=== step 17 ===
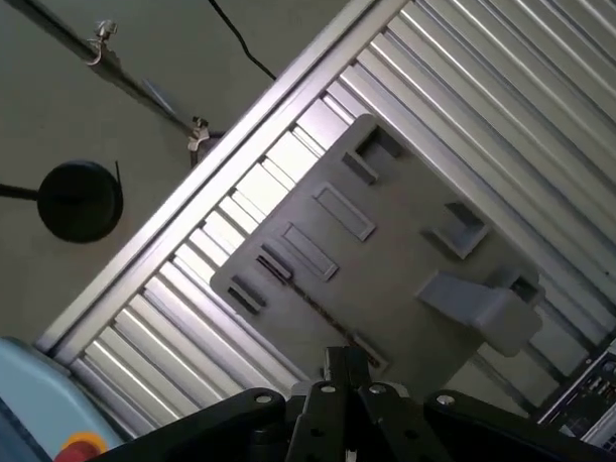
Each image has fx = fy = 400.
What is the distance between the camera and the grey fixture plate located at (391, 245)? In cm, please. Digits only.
34.6
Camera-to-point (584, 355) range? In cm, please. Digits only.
35.3
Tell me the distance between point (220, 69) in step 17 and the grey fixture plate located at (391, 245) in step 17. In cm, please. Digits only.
98.0
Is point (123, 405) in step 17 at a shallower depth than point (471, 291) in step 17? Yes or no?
No.
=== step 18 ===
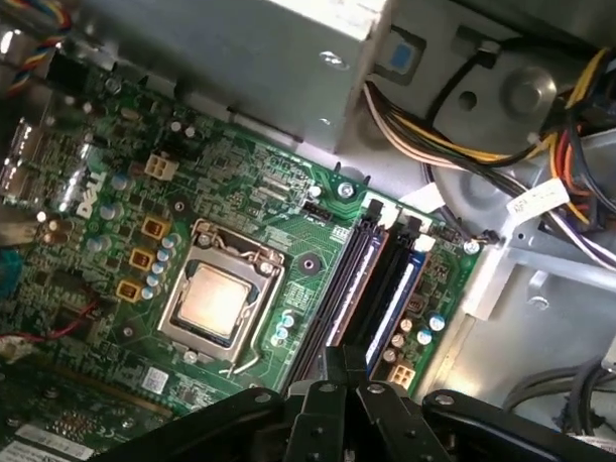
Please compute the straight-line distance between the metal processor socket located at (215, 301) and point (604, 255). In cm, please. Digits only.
19.6
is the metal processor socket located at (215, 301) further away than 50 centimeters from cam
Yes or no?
No.
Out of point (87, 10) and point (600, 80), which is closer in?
point (87, 10)
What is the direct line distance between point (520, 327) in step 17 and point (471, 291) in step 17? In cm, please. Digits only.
4.5
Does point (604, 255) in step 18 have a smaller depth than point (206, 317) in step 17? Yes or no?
Yes.
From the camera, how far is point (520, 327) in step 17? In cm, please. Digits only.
21.0
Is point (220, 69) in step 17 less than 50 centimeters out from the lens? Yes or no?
No.
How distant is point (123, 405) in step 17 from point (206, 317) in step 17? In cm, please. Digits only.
10.9
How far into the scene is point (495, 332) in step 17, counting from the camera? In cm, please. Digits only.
21.0
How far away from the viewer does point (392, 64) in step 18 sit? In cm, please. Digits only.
21.2
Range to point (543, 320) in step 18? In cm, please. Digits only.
22.8
